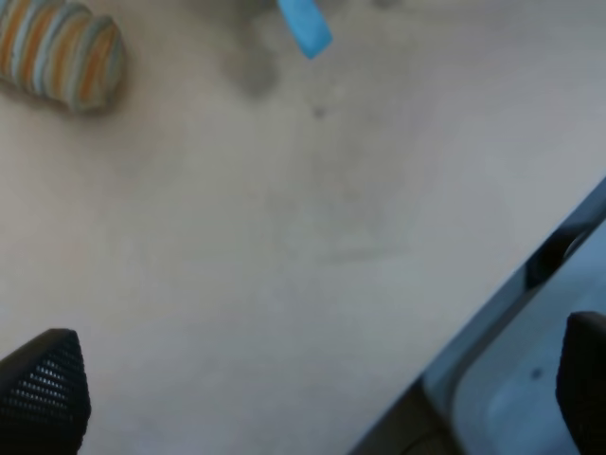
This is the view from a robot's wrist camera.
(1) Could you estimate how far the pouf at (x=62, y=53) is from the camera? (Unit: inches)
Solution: Approximately 13.8 inches.
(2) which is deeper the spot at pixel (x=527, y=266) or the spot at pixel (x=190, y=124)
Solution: The spot at pixel (x=527, y=266).
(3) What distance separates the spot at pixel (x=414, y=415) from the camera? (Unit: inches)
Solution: Approximately 17.2 inches.
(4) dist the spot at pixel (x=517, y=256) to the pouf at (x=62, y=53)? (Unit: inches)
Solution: Approximately 12.2 inches.
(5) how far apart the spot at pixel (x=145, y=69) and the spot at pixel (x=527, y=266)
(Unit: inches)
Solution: Approximately 12.5 inches.
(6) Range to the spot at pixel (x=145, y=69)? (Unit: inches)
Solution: Approximately 15.3 inches.
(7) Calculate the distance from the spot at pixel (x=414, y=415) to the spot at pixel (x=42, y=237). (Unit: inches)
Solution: Approximately 11.5 inches.
